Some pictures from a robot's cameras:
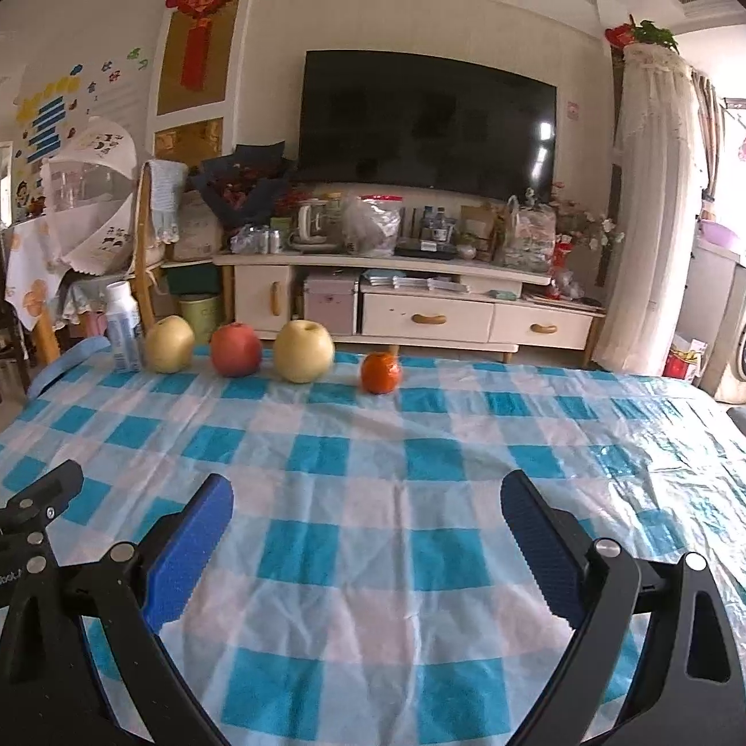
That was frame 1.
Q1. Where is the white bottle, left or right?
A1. Left

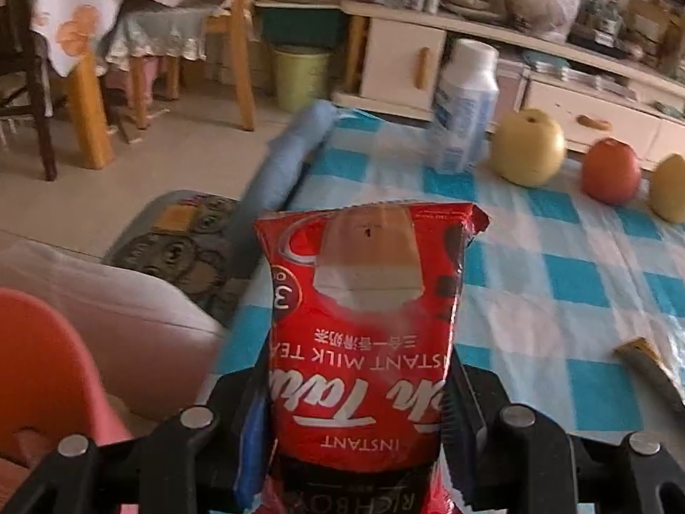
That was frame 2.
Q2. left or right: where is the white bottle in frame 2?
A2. Right

